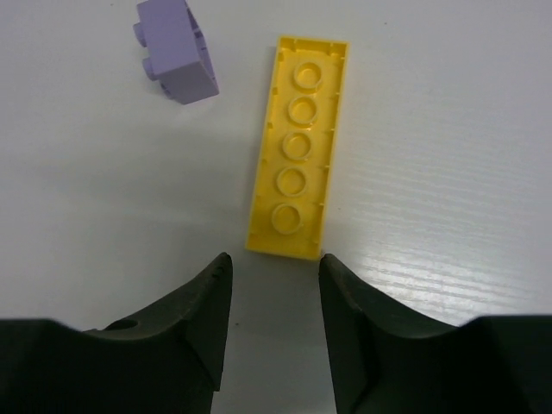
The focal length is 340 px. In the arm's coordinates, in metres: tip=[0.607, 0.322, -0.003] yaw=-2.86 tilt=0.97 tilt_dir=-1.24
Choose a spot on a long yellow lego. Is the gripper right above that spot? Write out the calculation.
Long yellow lego: pixel (288, 209)
Spot straight below the gripper: (276, 262)
Error right in the picture ≈ 0.006 m
Error up in the picture ≈ 0.023 m
Picture right, in the arm's axes = (cos(yaw), sin(yaw)) = (cos(-2.86), sin(-2.86)) = (-0.961, -0.278)
Picture up, in the arm's axes = (-sin(yaw), cos(yaw)) = (0.278, -0.961)
Move = error right · picture right + error up · picture up = 0.006 · (-0.961, -0.278) + 0.023 · (0.278, -0.961) = (0.001, -0.024) m
New position = tip + move = (0.607, 0.322) + (0.001, -0.024) = (0.608, 0.298) m
Distance to move = √(0.001² + (-0.024)²) = 0.024 m
Lined up (within 0.02 m)? 0.024 ≥ 0.02, so no
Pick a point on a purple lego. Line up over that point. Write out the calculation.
Purple lego: pixel (178, 60)
Spot straight below the gripper: (276, 262)
Error right in the picture ≈ -0.034 m
Error up in the picture ≈ 0.079 m
Picture right, in the arm's axes = (cos(yaw), sin(yaw)) = (cos(-2.86), sin(-2.86)) = (-0.961, -0.278)
Picture up, in the arm's axes = (-sin(yaw), cos(yaw)) = (0.278, -0.961)
Move = error right · picture right + error up · picture up = -0.034 · (-0.961, -0.278) + 0.079 · (0.278, -0.961) = (0.055, -0.066) m
New position = tip + move = (0.607, 0.322) + (0.055, -0.066) = (0.662, 0.256) m
Distance to move = √(0.055² + (-0.066)²) = 0.086 m
Lined up before the move (within 0.02 m)? 0.086 ≥ 0.02, so no
